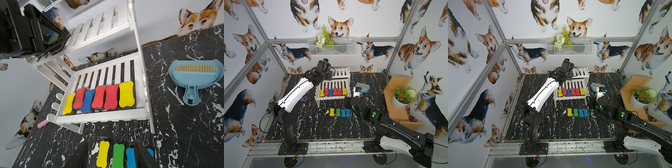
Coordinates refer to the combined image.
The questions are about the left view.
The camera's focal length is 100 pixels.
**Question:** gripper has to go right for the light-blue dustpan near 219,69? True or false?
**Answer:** true

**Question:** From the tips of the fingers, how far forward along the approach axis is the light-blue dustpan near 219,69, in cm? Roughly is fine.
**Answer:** 26 cm

